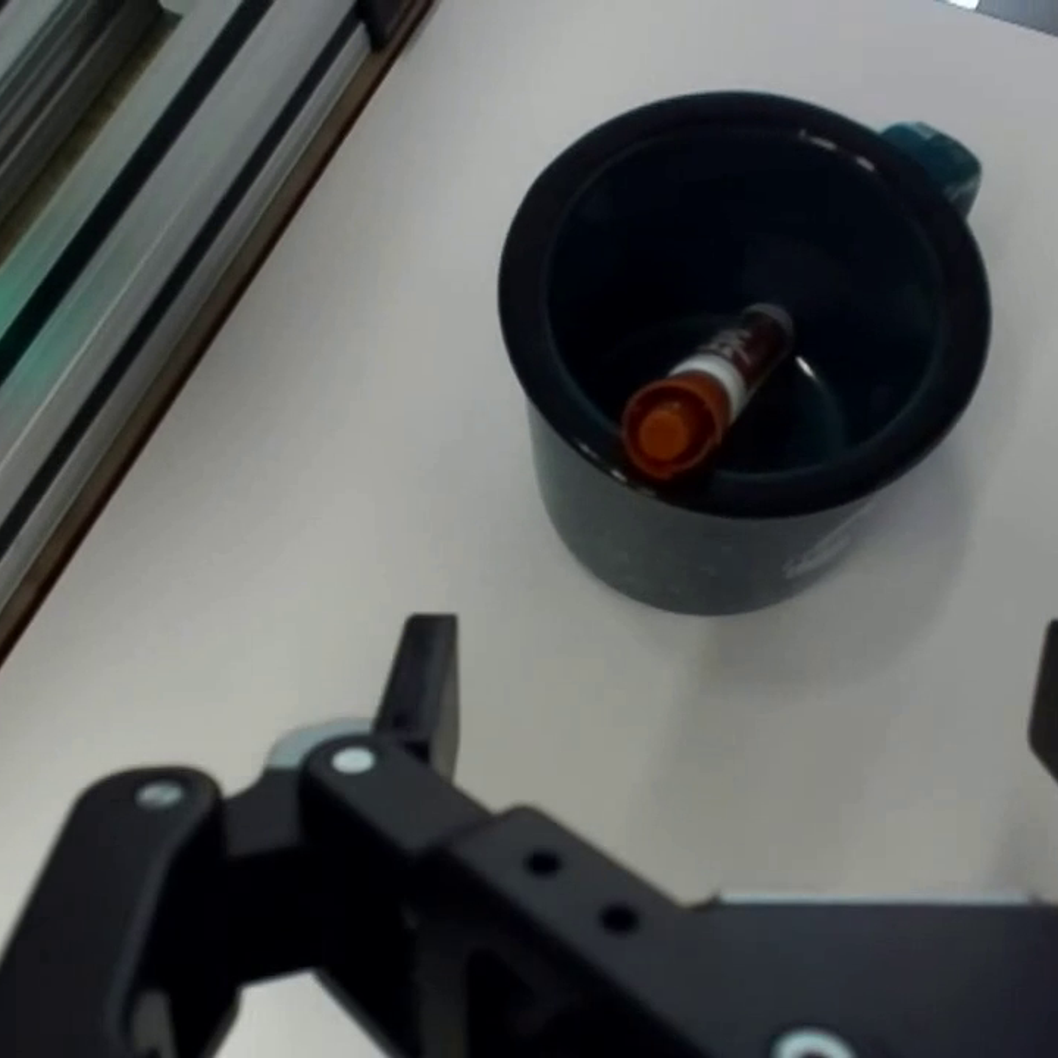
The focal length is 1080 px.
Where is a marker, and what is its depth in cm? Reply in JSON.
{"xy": [681, 413], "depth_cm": 20.0}
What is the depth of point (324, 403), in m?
0.33
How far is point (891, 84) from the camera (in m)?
0.36
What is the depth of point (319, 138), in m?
0.36
